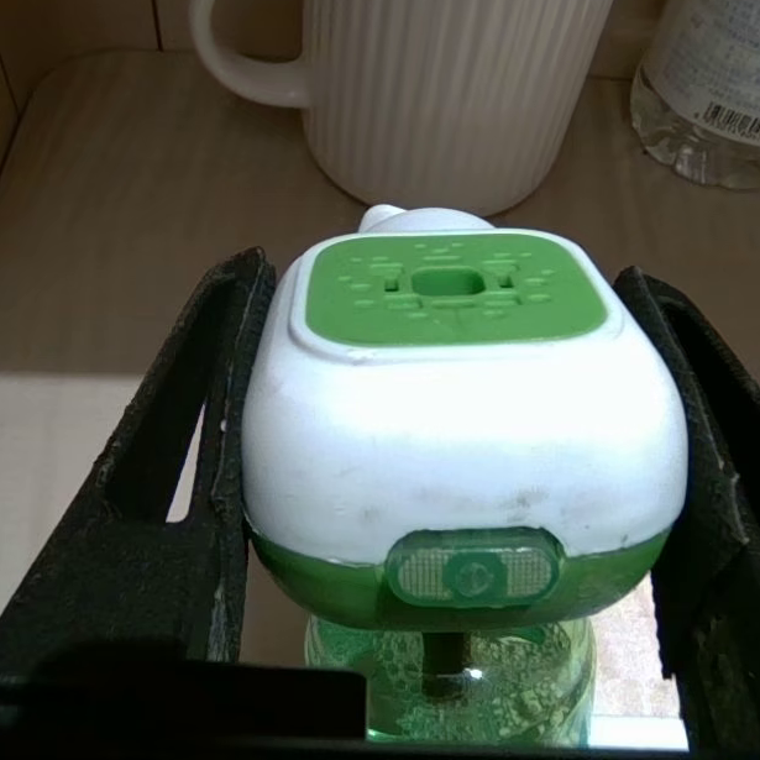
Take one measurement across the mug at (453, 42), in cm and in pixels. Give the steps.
Actual size ~ 12.2 cm
Edges: (194, 42), (597, 42)
Size in pixels = 597 - 194 = 403 px
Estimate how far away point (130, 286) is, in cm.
25.2
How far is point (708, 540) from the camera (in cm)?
7.4
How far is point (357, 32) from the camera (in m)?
0.23
